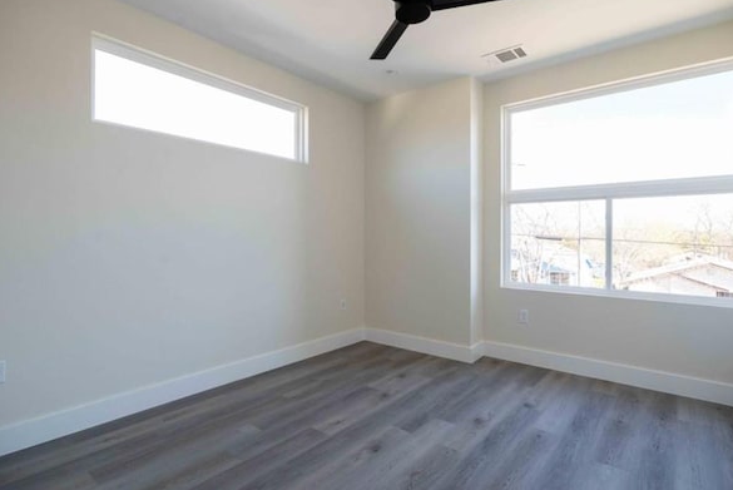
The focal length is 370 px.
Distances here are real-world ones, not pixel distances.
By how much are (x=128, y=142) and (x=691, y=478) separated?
3798mm

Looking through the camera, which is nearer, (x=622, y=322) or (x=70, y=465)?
(x=70, y=465)

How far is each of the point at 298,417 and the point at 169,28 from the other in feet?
9.57

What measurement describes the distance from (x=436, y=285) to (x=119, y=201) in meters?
2.79

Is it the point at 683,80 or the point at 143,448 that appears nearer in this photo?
the point at 143,448

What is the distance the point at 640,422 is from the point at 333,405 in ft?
6.67

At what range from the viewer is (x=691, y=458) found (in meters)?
2.03

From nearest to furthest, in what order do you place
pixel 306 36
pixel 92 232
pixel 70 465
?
1. pixel 70 465
2. pixel 92 232
3. pixel 306 36

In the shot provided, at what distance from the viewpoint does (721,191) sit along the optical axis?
268 cm

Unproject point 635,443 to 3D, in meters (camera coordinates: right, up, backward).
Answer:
(1.58, -1.16, -2.18)

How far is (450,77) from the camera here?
3.59m

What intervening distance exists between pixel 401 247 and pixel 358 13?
2.29 meters

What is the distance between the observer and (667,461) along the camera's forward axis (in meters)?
2.00

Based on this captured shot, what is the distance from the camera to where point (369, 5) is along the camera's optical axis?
2.45 metres

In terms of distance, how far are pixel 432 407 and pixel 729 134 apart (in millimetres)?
2965

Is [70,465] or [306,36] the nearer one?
[70,465]

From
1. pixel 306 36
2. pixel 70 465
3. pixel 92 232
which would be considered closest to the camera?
pixel 70 465

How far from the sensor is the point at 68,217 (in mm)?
2310

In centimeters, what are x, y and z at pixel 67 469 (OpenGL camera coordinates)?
(-154, -115, -199)

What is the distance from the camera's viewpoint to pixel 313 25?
273 cm

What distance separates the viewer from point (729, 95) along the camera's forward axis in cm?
268

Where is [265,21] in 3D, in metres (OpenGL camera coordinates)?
(-0.73, 1.62, -2.69)

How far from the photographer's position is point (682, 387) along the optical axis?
2780 mm
